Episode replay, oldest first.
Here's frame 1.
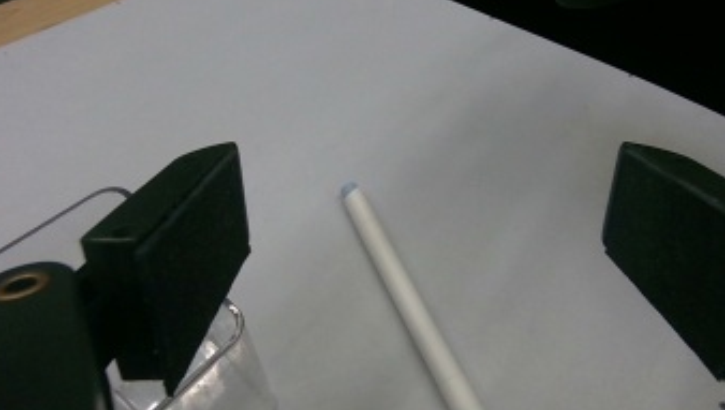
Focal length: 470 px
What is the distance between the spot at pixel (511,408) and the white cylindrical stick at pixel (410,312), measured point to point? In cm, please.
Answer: 6 centimetres
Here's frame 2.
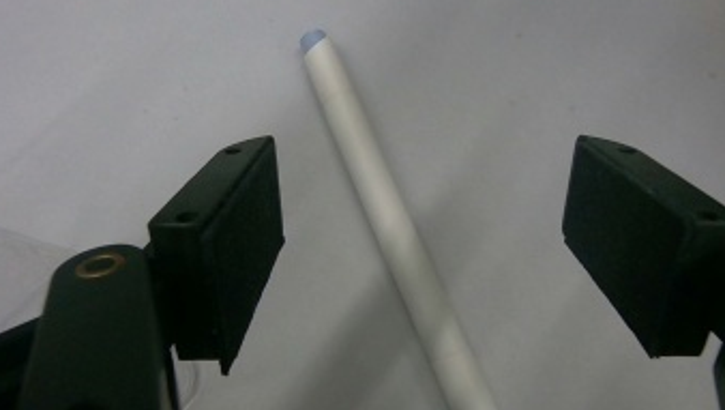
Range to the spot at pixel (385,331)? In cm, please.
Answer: 15 centimetres
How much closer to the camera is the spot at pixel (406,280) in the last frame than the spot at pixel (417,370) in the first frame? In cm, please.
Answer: 7 centimetres
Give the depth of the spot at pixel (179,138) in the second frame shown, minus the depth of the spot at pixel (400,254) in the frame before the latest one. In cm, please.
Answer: -8 centimetres
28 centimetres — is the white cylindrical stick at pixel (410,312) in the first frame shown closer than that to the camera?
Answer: Yes
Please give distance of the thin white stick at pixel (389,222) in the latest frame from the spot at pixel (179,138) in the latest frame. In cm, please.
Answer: 8 centimetres
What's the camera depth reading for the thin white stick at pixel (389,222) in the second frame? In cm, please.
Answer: 15 centimetres
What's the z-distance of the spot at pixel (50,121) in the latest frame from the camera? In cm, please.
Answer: 18 centimetres
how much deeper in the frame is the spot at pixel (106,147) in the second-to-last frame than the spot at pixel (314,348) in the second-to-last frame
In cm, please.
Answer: 8 centimetres
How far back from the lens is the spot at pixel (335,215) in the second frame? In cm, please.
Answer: 16 centimetres
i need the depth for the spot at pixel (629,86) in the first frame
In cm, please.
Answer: 33 centimetres
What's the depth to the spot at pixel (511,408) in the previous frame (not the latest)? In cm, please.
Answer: 20 centimetres
